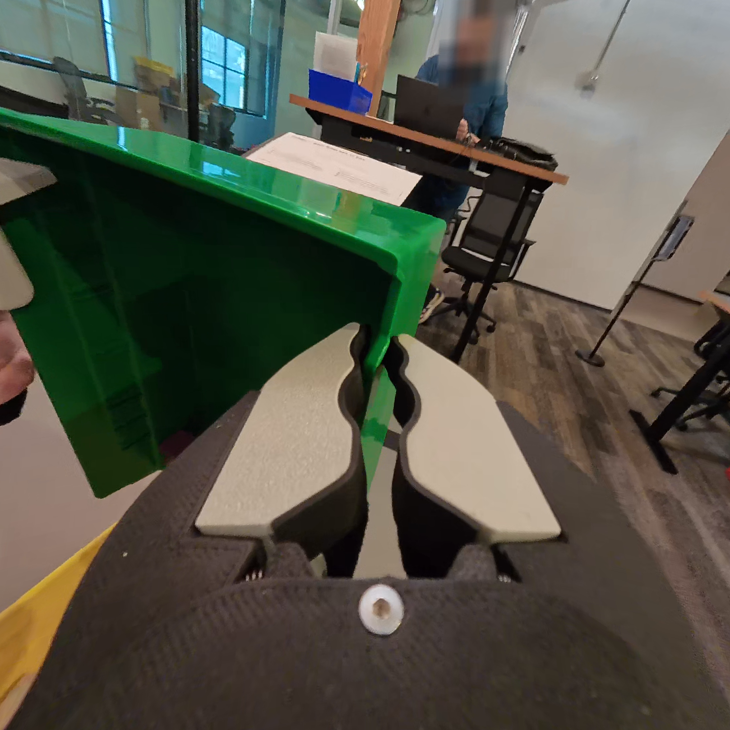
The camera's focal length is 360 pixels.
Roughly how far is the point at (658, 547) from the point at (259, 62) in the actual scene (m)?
6.62
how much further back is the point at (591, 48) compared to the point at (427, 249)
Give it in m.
3.17
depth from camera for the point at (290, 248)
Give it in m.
0.21
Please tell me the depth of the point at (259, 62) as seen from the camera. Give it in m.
5.00
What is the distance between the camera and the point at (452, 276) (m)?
4.15
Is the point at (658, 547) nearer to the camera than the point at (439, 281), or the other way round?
point at (658, 547)
